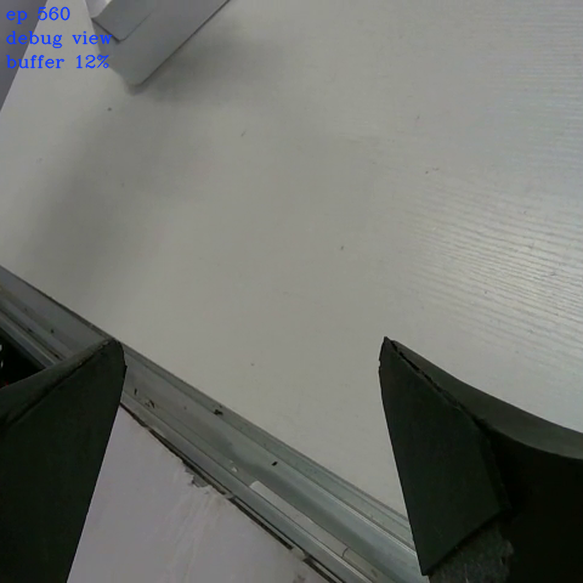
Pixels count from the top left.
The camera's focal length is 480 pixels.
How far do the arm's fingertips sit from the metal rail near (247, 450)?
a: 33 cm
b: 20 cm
b
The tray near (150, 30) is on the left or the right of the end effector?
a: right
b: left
b
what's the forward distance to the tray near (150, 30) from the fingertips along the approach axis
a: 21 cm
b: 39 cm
b
